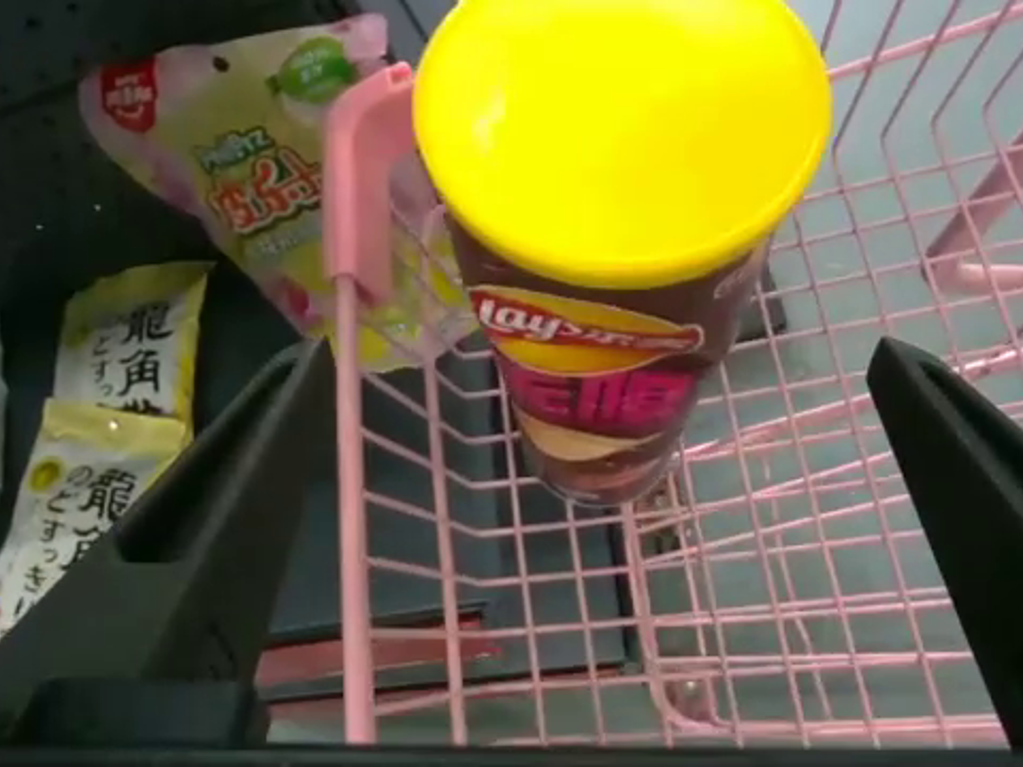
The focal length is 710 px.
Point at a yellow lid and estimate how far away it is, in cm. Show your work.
Position in the image: (625, 116)
Edges: (420, 144), (823, 144)
Span in pixels = 823 − 420 = 403 px
Actual span ≈ 6.5 cm
Distance = focal length × actual span / span in pixels = 710 × 6.5 / 403 = 11.5 cm
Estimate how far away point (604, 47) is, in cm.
11.6
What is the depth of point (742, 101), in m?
0.113
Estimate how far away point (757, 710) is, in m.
0.749
